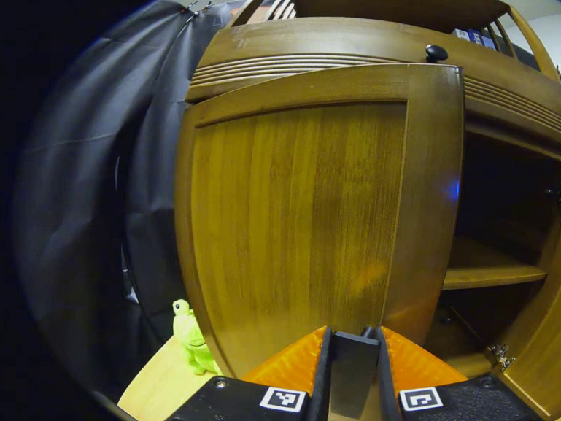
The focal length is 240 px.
From where this photo was taken, how far away is the small green plush toy @ (191, 337)?
1. 5.9cm 2. 39.5cm 3. 21.0cm 4. 11.1cm
2
How far back is the spot at (301, 199) relative to the spot at (368, 127), as seen by the camera?
1. 6.6cm 2. 3.1cm
2
Is the separation between the spot at (408, 68) and the camera under 5cm?
1. Yes 2. No
2
